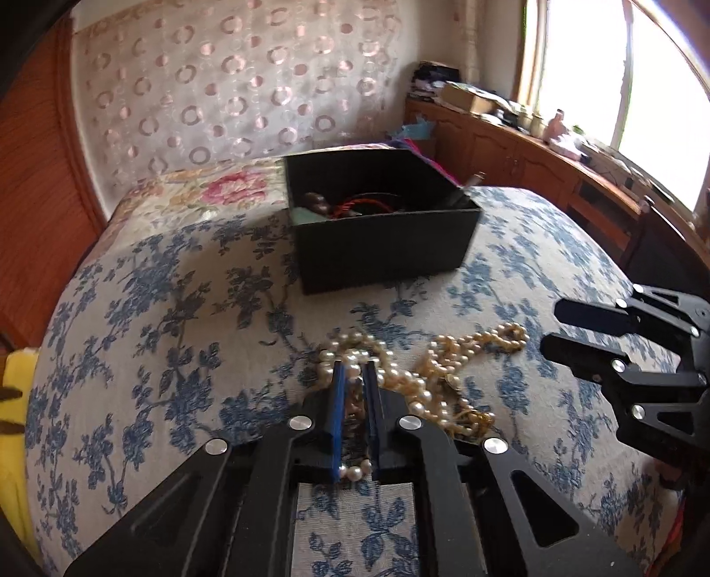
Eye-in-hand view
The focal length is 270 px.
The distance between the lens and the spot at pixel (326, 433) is 7.7 centimeters.
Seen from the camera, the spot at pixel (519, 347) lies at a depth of 15.9 centimeters.
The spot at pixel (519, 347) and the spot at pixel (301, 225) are 15.9 centimeters apart.
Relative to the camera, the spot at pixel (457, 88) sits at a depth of 126.0 centimeters.
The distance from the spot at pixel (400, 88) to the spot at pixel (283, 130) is 97.9 centimeters.
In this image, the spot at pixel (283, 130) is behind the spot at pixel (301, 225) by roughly 150.0 centimeters.
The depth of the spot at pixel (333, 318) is 17.4 centimeters.
